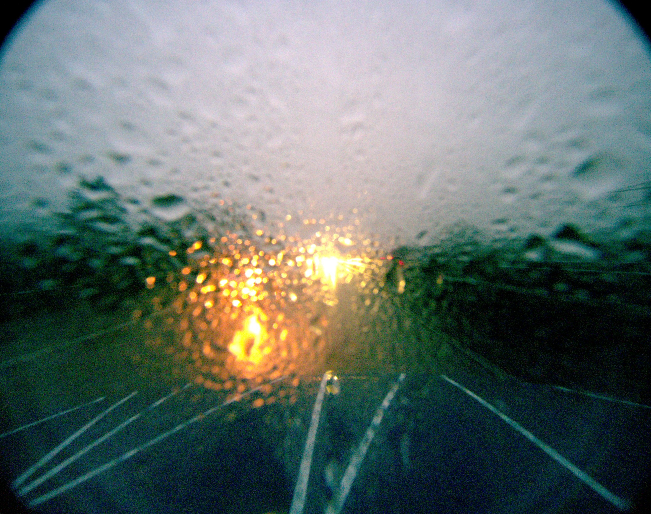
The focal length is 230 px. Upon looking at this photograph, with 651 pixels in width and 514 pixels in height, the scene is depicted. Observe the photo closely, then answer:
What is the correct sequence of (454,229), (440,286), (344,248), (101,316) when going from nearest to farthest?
1. (440,286)
2. (101,316)
3. (344,248)
4. (454,229)

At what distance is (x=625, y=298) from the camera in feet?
8.46

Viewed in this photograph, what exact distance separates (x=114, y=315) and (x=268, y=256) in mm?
49150

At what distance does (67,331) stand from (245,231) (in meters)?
35.4

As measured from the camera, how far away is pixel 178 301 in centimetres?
931

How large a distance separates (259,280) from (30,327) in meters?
6.26

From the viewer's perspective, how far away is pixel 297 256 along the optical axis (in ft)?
244

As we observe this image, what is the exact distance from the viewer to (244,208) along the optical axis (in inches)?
1634

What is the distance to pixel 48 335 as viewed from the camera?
216 inches

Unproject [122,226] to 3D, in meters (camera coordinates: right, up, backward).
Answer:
(-36.75, 5.94, -41.21)

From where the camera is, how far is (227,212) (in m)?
39.1

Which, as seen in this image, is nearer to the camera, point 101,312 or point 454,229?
point 101,312

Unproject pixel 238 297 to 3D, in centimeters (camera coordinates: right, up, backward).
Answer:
(-333, -143, -868)

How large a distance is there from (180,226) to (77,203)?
2829 centimetres

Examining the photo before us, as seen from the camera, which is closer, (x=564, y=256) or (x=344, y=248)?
(x=564, y=256)

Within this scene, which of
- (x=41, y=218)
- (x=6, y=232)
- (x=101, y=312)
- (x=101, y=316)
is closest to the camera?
(x=101, y=316)

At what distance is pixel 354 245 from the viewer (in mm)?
3528

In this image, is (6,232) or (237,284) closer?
(237,284)

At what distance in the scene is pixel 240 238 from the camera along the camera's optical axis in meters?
40.4

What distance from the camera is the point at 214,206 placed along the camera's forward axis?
3941 centimetres

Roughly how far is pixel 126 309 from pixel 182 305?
1792 mm

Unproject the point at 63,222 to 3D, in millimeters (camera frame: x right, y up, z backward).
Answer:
(-41245, 5833, -35815)

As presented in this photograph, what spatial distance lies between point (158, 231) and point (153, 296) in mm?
16213
